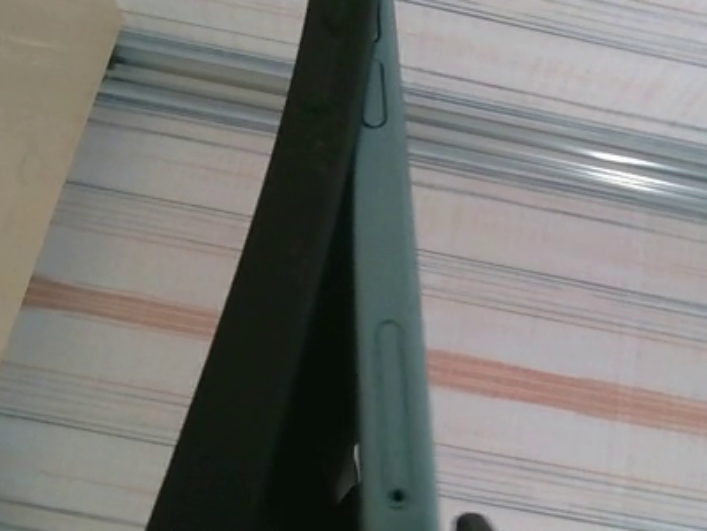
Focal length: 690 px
Question: From the camera's point of view, which is nearer: point 498,320 or the black flexible rubbery phone case at pixel 244,426?
Answer: the black flexible rubbery phone case at pixel 244,426

Question: For this image, is point 297,288 less than 0.04 meters away from the camera?
Answer: no

Question: Can you tell me which is farther away, the dark teal flat slab phone at pixel 390,337 or point 60,96?
Answer: point 60,96

Question: Camera distance of point 633,110?
Answer: 0.668 meters

Question: Estimate the distance from the camera to point 446,18.
Answer: 0.615 meters

Question: What's the z-distance of point 120,92 from the camera?
Answer: 0.754 meters

Question: Length of the straight line joining the dark teal flat slab phone at pixel 390,337 and the black flexible rubbery phone case at pixel 244,426?
Answer: 0.020 meters

Question: What is the depth value of point 258,131?
Answer: 0.754 meters

